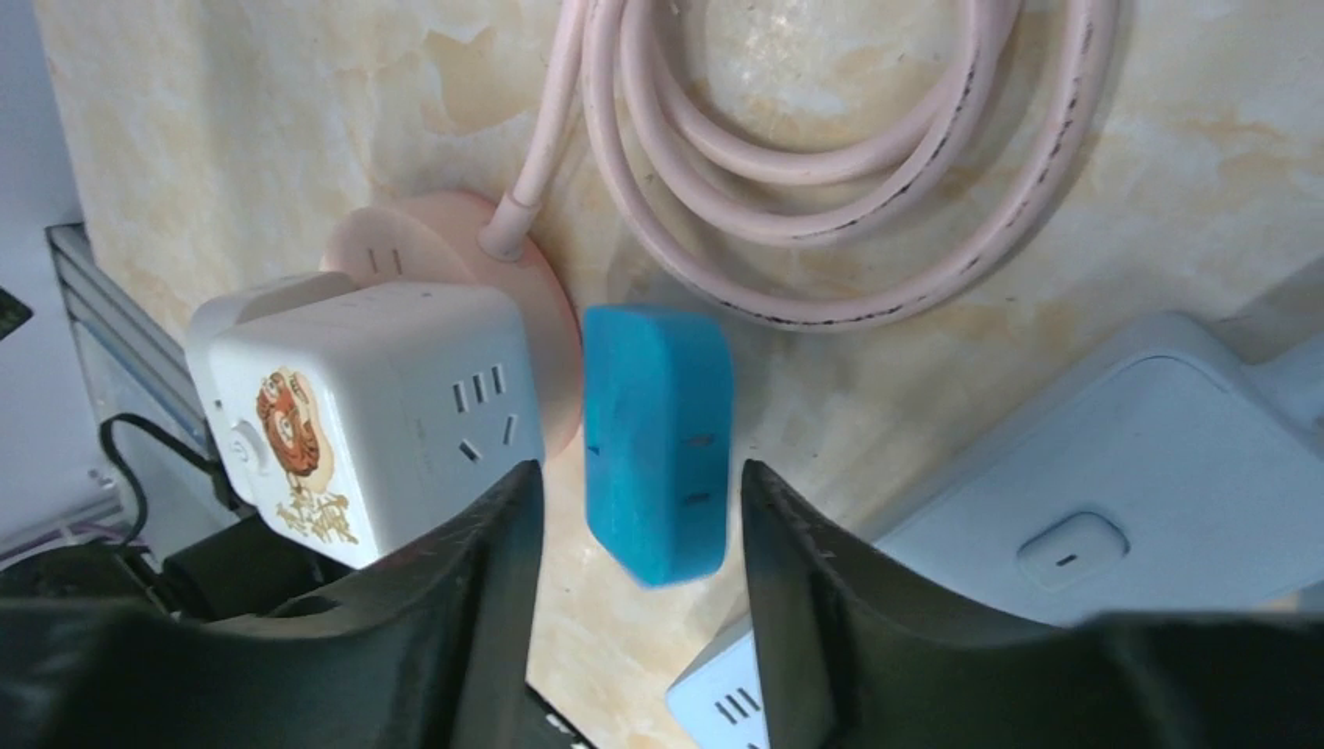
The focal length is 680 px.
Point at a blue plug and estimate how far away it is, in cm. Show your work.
Pixel: (659, 373)
Edges: (658, 308), (658, 584)
Size in pixels = 584 − 308 = 276 px
Actual size ≈ 6.5 cm
Depth = focal length × actual size ÷ size in pixels = 680 × 6.5 ÷ 276 = 16.0 cm
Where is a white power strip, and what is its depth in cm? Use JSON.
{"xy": [1128, 500], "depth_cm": 11.3}
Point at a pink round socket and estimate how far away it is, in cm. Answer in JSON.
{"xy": [411, 237], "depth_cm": 19.6}
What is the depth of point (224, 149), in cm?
29.5
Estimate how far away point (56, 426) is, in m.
0.551
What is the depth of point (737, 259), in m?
0.170
